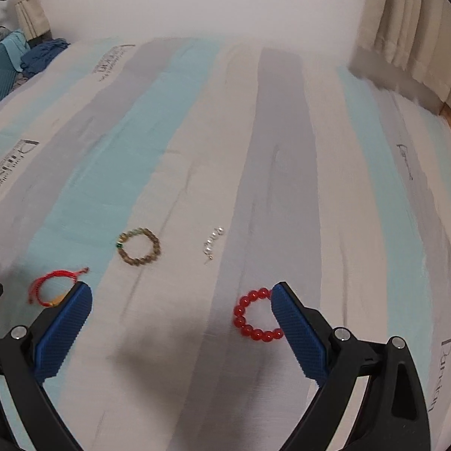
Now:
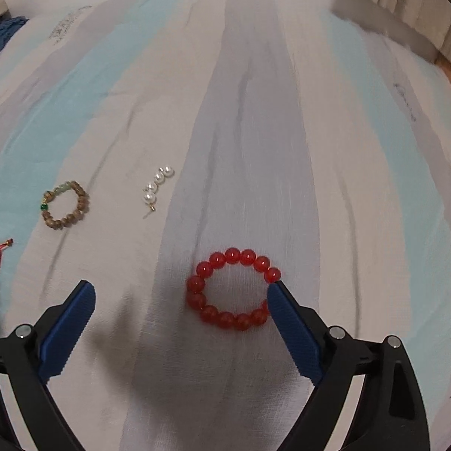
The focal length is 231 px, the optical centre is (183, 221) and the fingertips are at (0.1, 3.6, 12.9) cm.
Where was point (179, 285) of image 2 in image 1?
[228, 311]
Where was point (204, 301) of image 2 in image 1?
[244, 322]
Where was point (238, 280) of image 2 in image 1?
[266, 309]
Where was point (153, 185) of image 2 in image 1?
[210, 240]
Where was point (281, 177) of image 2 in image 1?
[298, 238]
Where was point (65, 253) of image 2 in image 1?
[142, 285]
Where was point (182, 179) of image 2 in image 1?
[230, 237]
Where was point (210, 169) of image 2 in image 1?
[249, 230]
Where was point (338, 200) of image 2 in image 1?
[338, 256]
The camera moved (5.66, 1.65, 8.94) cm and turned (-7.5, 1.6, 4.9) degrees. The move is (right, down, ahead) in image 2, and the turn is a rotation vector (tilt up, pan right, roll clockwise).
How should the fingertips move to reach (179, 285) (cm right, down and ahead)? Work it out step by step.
Match in image 1: (228, 311)
Lens distortion: too large to triangulate
Depth by eye: about 17.9 cm
Right of the camera = (x - centre x) * depth / focal length = (179 - 183) * 17.9 / 231 = -0.3 cm
Down from the camera = (y - centre y) * depth / focal length = (285 - 221) * 17.9 / 231 = 5.0 cm
Offset = (right, down, depth) - fingertips = (-0.3, 5.0, 17.9) - (0.1, 3.6, 12.9) = (-0.4, 1.4, 5.0) cm
Between the fingers? no
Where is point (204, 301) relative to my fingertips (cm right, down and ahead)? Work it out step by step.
Match in image 1: (244, 322)
Lens distortion: too large to triangulate
Depth by eye: about 16.9 cm
Right of the camera: about 1.6 cm
Down from the camera: about 6.1 cm
Offset = (right, down, depth) - fingertips = (1.6, 6.1, 16.9) - (0.1, 3.6, 12.9) = (1.5, 2.5, 4.0) cm
Between the fingers? no
